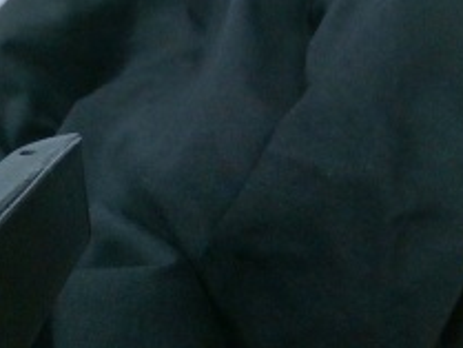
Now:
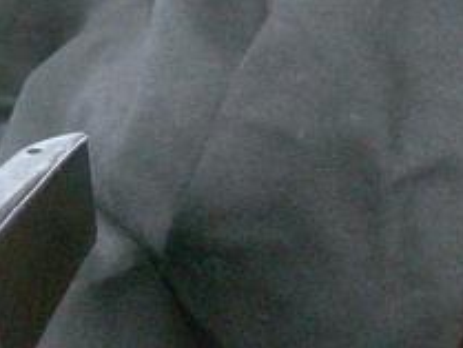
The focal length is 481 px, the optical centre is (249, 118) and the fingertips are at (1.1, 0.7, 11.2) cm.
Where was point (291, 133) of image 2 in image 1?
[322, 171]
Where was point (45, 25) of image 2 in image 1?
[96, 62]
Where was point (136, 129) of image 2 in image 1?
[184, 158]
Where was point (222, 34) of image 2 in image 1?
[266, 91]
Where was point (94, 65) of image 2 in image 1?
[137, 102]
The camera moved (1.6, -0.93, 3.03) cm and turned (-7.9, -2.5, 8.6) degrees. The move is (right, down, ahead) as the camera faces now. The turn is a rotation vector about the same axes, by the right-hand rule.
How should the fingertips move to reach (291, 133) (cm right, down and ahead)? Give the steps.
In image 1: (322, 171)
Lens distortion: small
With the camera's turn undone = (322, 171) rotated by (7.9, 2.5, -8.6) degrees = (345, 92)
Disparity in x = 345 - 291 = 54 px
Pixels from centre = 345 - 249 = 96 px
Depth = (focal length * move right - pixels from centre * move ahead) / disparity = (481 * 1.6 - 96 * 3.03) / 54 = (769.6 - 290.88) / 54 = 478.72 / 54 = 8.9 cm
Right of the camera = (x - centre x) * depth / focal length = (291 - 249) * 8.9 / 481 = 0.8 cm
Down from the camera = (y - centre y) * depth / focal length = (133 - 118) * 8.9 / 481 = 0.3 cm
From the fingertips = (right, down, depth) - fingertips = (0.8, 0.3, 8.9) - (1.1, 0.7, 11.2) = (-0.3, -0.4, -2.3) cm
Would the fingertips close on that exact spot? maybe
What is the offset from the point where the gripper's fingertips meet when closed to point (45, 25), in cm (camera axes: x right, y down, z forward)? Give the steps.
In image 1: (96, 62)
Lens distortion: small
With the camera's turn undone = (96, 62) rotated by (7.9, 2.5, -8.6) degrees = (104, 17)
Disparity in x = 104 - 45 = 59 px
Pixels from centre = 104 - 249 = -145 px
Depth = (focal length * move right - pixels from centre * move ahead) / disparity = (481 * 1.6 - (-145) * 3.03) / 59 = (769.6 - (-439.35)) / 59 = 1208.95 / 59 = 20.5 cm
Right of the camera = (x - centre x) * depth / focal length = (45 - 249) * 20.5 / 481 = -8.7 cm
Down from the camera = (y - centre y) * depth / focal length = (25 - 118) * 20.5 / 481 = -4.0 cm
From the fingertips = (right, down, depth) - fingertips = (-8.7, -4.0, 20.5) - (1.1, 0.7, 11.2) = (-9.8, -4.7, 9.3) cm
Would the fingertips close on that exact spot? no
